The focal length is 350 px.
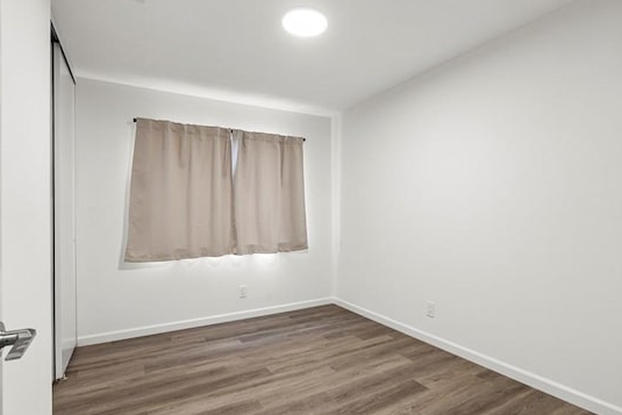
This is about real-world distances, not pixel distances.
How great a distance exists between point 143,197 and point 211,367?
183cm

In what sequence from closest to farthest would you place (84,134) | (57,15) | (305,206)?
(57,15)
(84,134)
(305,206)

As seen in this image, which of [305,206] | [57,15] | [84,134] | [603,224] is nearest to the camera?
[603,224]

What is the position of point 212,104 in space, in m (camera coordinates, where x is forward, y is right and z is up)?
(3.99, -1.11, 1.17)

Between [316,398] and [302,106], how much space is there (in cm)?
324

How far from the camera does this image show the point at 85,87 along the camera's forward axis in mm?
3439

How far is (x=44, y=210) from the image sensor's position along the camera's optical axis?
1826 mm

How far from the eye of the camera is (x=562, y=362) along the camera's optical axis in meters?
2.17

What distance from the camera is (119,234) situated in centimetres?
355

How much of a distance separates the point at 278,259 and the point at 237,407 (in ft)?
7.24

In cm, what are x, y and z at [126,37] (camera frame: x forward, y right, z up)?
(270, -138, 127)

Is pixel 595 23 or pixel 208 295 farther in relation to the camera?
pixel 208 295

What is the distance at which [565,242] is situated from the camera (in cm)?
217

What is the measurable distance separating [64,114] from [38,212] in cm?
145

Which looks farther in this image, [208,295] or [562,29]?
[208,295]

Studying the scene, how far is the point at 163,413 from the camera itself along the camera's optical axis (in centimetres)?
218

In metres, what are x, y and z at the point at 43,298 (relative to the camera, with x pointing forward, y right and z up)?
(1.78, -1.32, -0.45)

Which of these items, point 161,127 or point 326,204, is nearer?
point 161,127

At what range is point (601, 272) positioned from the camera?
1.99 metres

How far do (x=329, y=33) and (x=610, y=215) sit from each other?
2.21 meters

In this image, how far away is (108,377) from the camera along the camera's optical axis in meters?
2.68

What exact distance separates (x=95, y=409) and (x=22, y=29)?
84.5 inches

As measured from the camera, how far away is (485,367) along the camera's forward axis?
264cm
